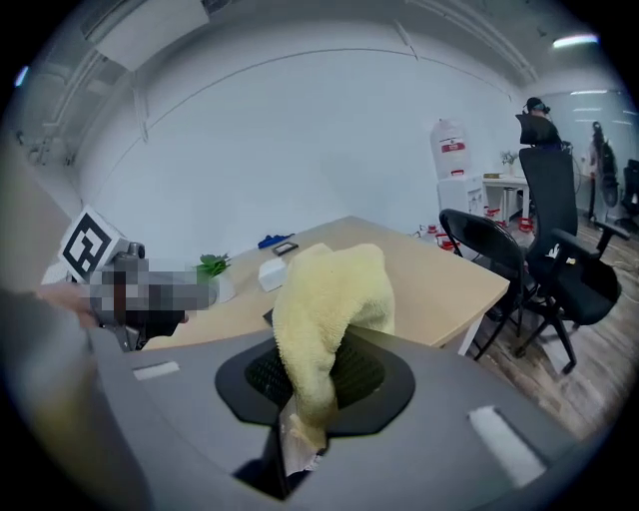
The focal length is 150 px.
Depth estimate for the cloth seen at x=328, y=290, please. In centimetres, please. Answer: Maybe 8.2 centimetres.
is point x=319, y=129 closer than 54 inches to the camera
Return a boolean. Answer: true
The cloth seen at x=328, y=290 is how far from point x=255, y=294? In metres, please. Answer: About 0.423 metres, straight-line.
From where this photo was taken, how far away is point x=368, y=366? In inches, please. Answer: That's 2.5 inches.
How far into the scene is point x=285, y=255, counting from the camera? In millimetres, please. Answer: Around 703 millimetres.
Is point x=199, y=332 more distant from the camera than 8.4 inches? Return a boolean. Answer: true
